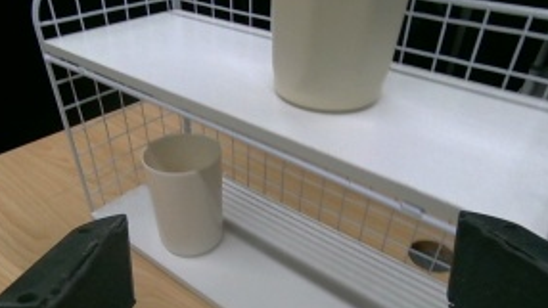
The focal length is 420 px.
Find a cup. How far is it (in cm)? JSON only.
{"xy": [181, 155], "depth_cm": 40.6}
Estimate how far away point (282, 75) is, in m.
0.252
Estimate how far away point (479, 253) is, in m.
0.084
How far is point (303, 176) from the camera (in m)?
0.550
